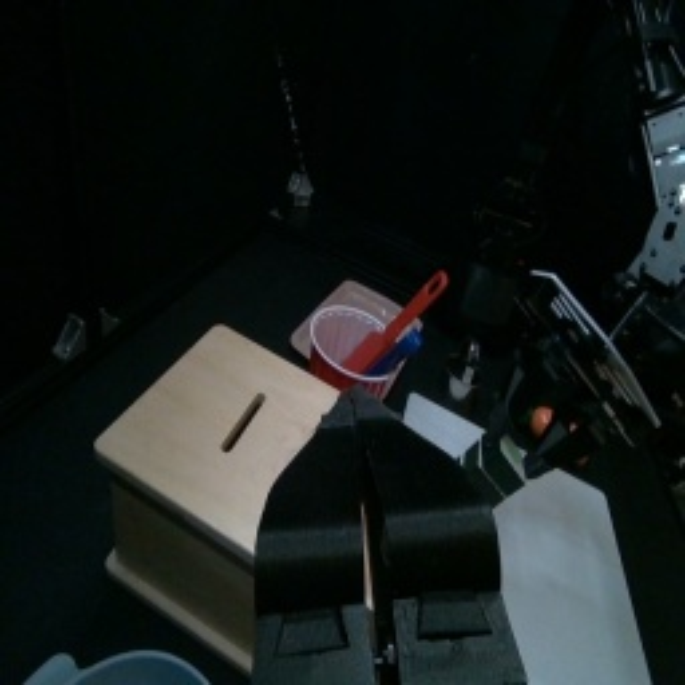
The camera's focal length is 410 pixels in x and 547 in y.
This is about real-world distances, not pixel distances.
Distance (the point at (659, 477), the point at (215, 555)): 60.9 cm
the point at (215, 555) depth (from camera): 27.0 cm
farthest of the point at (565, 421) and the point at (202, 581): the point at (565, 421)
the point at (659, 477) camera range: 57.3 cm
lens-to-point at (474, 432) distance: 53.5 cm
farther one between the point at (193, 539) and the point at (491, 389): the point at (491, 389)
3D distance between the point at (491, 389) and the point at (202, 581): 45.6 cm
